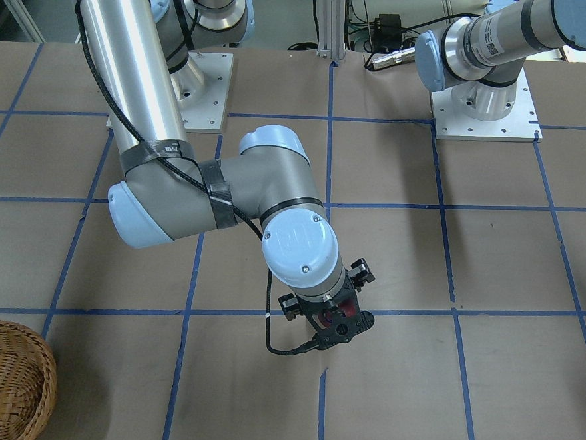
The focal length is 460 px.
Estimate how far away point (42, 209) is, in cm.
93.5
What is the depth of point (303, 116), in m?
1.090
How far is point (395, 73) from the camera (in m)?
1.165
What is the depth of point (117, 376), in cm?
77.7
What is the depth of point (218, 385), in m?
0.781
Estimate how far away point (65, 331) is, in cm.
80.9
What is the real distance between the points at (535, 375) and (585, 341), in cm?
11.7
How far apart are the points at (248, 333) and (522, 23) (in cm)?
67.3
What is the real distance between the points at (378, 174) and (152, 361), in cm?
57.6
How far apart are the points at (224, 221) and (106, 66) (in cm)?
21.1
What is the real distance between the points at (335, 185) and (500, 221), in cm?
35.8
